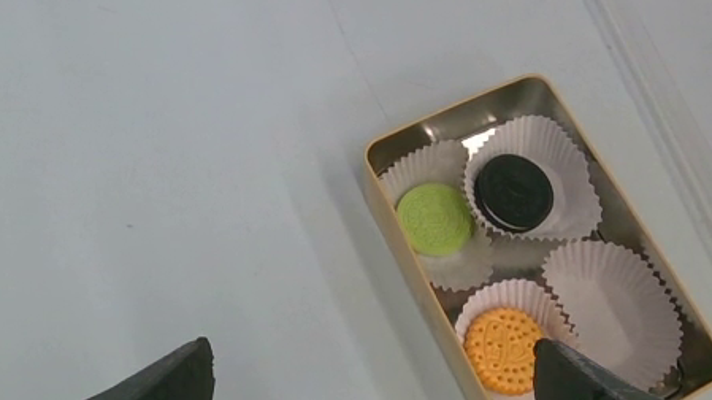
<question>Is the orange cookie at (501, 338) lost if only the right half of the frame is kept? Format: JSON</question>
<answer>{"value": "no"}</answer>
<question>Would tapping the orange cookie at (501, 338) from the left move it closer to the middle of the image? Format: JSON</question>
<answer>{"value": "no"}</answer>
